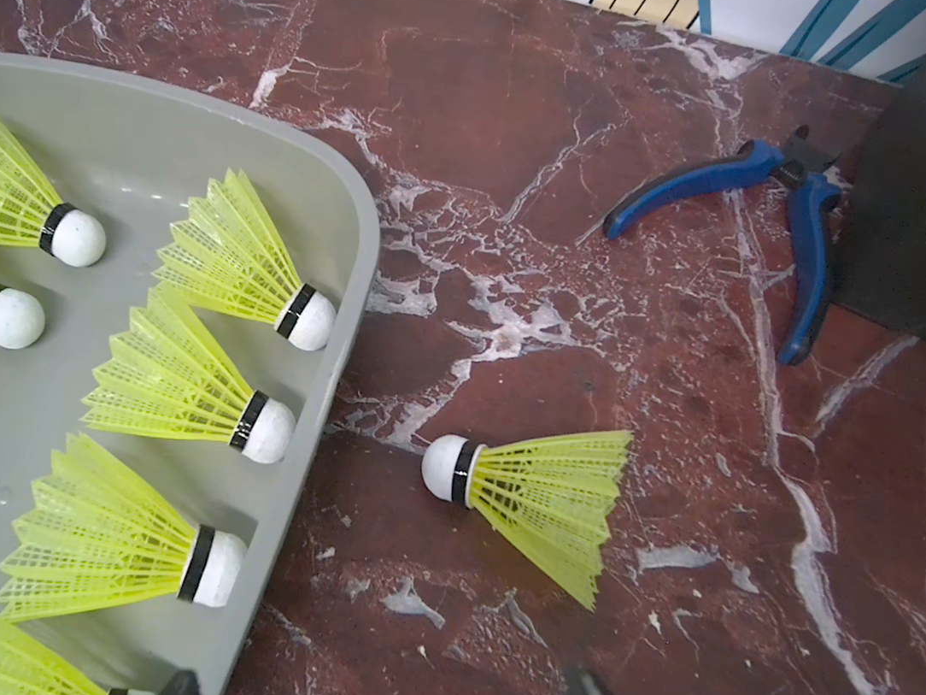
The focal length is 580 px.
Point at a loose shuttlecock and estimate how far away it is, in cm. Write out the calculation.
Pixel: (536, 499)
Endpoints: (423, 480), (606, 520)
Size in the image = √((606 - 423)² + (520 - 480)²) = 187 px
Physical size ≈ 7.1 cm
Depth = focal length · physical size / size in the image = 580 · 7.1 / 187 = 22.0 cm
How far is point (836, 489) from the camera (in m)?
0.258
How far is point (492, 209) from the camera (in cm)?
32.6
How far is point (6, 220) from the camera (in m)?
0.280
